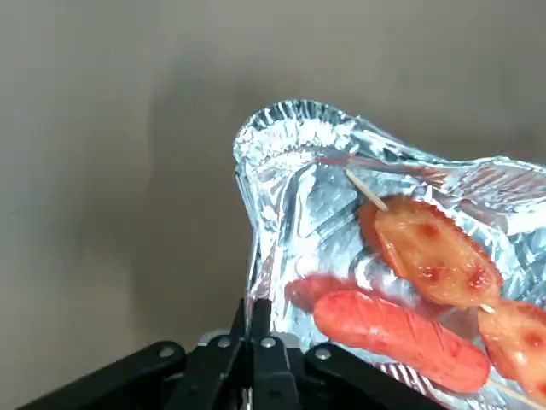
What's the camera's distance to the crinkled aluminum foil pan @ [290, 161]?
[a] 7cm
[b] 21cm
[c] 15cm
[d] 10cm
[c] 15cm
How much further from the camera does the spot at pixel [376, 184] appear to be than the spot at pixel [339, 126]?
[a] 1cm
[b] 3cm
[b] 3cm
If you measured from the camera, would the spot at pixel [160, 363] or the spot at pixel [118, 114] be closer?
[a] the spot at pixel [118, 114]
[b] the spot at pixel [160, 363]
[b] the spot at pixel [160, 363]
Not the pixel distance, the real one: how far is the spot at pixel [519, 384] from the crinkled aluminum foil pan @ [290, 161]?
[a] 45cm
[b] 16cm
[c] 9cm
[d] 27cm
[b] 16cm
From the camera, how far is the spot at pixel [519, 384]?
[a] 8cm
[b] 16cm
[b] 16cm
How much distance separates the camera from the spot at pixel [103, 161]?
[a] 10cm
[b] 15cm
[c] 24cm
[d] 38cm
[b] 15cm
Checking: how far is the spot at pixel [103, 161] from the spot at pixel [118, 114]?
2cm
